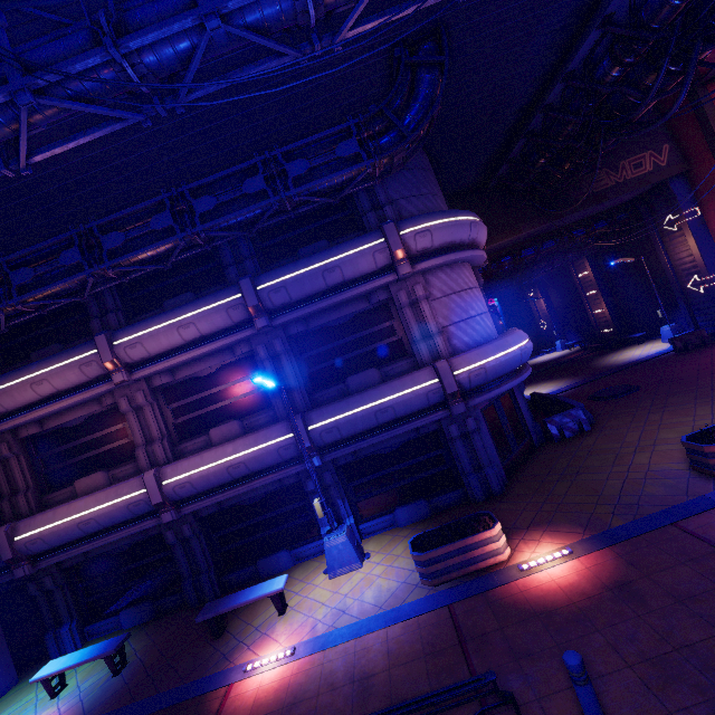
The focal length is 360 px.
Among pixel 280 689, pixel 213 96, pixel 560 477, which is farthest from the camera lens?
pixel 560 477

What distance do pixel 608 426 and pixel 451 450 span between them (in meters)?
6.68

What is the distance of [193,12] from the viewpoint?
4.30 m

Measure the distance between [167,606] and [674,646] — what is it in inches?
542

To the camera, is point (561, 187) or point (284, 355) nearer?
point (284, 355)

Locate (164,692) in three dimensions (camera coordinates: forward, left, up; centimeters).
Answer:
(823, 443, -770)

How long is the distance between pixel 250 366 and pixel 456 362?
696 cm

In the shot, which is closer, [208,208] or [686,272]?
[208,208]

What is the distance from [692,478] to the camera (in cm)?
873

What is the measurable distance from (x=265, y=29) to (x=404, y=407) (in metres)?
9.07

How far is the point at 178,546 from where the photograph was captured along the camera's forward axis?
11977 millimetres

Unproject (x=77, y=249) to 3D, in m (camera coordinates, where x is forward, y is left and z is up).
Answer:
(9.02, 7.06, 2.72)

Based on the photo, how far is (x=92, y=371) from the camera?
11523 mm

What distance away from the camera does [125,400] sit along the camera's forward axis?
1202 cm

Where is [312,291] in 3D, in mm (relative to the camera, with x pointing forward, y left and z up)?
(11477, 1453, 2134)

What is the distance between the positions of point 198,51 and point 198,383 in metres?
9.97

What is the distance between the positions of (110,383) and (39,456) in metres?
4.18

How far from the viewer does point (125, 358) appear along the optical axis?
11492mm

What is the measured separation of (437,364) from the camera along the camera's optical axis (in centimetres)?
1102

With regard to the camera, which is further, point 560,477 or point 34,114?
point 560,477

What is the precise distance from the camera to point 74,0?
5879 mm

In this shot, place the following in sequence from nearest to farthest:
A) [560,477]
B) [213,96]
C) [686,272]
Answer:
[213,96]
[560,477]
[686,272]

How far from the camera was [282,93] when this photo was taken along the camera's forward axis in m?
9.16
